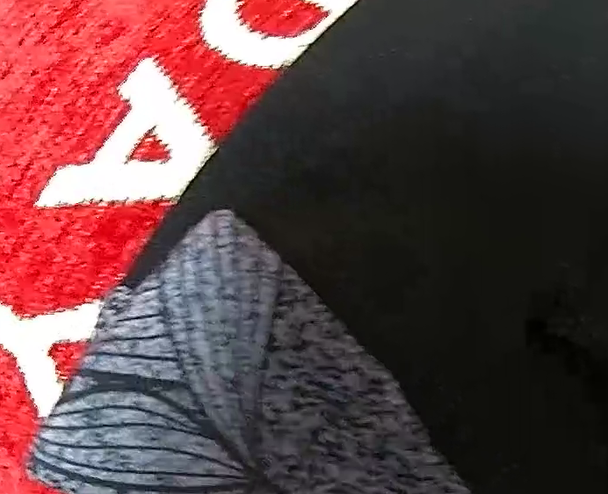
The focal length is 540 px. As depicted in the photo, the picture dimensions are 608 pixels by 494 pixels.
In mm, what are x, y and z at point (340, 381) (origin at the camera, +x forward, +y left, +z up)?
(111, -7, -28)

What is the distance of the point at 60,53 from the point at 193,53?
44 millimetres

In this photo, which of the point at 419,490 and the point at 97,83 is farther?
the point at 97,83

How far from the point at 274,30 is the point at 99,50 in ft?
0.176

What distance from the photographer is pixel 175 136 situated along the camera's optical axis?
148mm

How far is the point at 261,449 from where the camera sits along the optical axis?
107 millimetres

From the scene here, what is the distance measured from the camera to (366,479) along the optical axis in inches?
4.21

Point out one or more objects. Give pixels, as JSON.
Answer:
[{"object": "grey leaf-print band", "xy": [271, 452]}, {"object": "pants", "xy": [588, 243]}]

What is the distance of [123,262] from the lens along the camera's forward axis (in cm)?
13.8

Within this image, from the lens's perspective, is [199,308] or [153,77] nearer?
[199,308]

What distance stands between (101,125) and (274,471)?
4.20 inches

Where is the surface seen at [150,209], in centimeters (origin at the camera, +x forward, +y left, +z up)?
(14.2, 4.1, 1.1)

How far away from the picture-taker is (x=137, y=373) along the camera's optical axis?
0.359 feet

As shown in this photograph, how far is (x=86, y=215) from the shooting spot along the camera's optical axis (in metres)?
0.141

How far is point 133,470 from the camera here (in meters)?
0.104

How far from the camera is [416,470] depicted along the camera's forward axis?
108mm

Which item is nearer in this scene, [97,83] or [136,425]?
[136,425]
